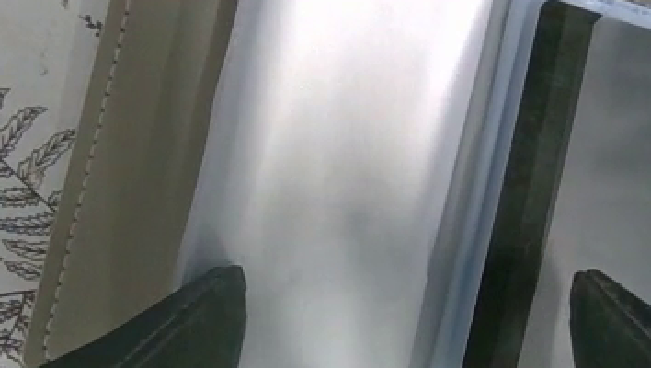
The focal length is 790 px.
What's the 3D distance the spot at 78,203 to the spot at 30,4?
A: 17 millimeters B: 37 millimeters
B
Along the viewing direction, how far away is the spot at 285,234?
A: 152 millimeters B: 328 millimeters
A
Now find how far the spot at 583,6 is from the spot at 348,50.
A: 151 millimeters B: 50 millimeters C: 87 millimeters D: 29 millimeters
B
From the camera, how far is the spot at 30,4?
A: 304 millimeters B: 610 millimeters C: 151 millimeters
C
